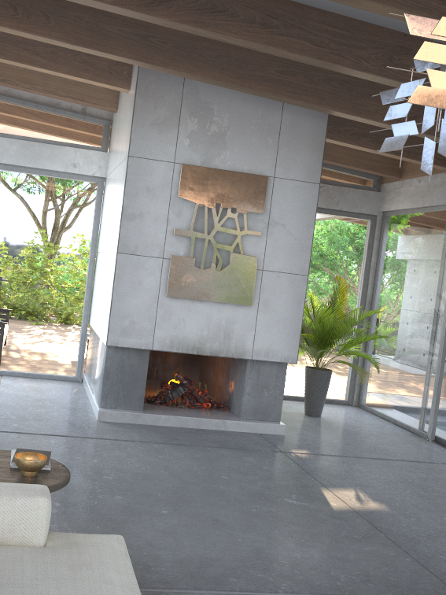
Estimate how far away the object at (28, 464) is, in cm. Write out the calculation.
Endpoints: (13, 459), (47, 459)
Physical size ≈ 18.2 cm
Size in the image = 47 − 13 = 34 px
Focal length ≈ 700 px
Depth = focal length × physical size / size in the image = 700 × 18.2 / 34 = 374.7 cm
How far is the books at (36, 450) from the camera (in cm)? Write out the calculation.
Endpoints: (10, 458), (50, 460)
Physical size ≈ 22.8 cm
Size in the image = √((50 − 10)² + (460 − 458)²) = 40 px
Depth = focal length × physical size / size in the image = 700 × 22.8 / 40 = 399.0 cm
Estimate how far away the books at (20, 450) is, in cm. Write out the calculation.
Endpoints: (10, 458), (50, 460)
Physical size ≈ 22.9 cm
Size in the image = √((50 − 10)² + (460 − 458)²) = 40 px
Depth = focal length × physical size / size in the image = 700 × 22.9 / 40 = 400.7 cm
